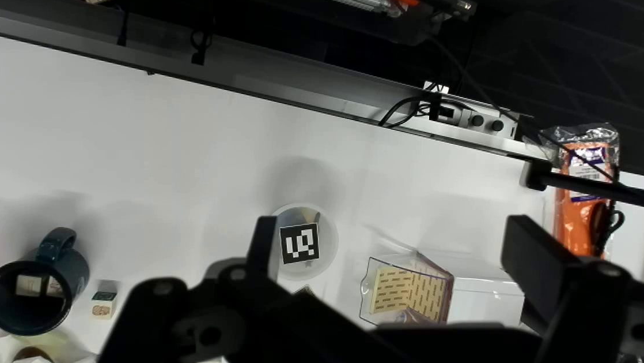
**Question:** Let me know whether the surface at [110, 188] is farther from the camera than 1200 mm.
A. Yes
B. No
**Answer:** B

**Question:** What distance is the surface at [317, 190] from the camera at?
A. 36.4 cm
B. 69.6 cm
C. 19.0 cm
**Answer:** B

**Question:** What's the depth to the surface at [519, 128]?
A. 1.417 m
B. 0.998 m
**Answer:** B

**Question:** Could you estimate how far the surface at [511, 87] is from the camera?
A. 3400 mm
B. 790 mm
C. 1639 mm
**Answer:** C

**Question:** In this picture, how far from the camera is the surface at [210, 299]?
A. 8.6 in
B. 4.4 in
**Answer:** B

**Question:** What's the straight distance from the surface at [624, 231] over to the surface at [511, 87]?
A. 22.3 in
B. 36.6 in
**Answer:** B

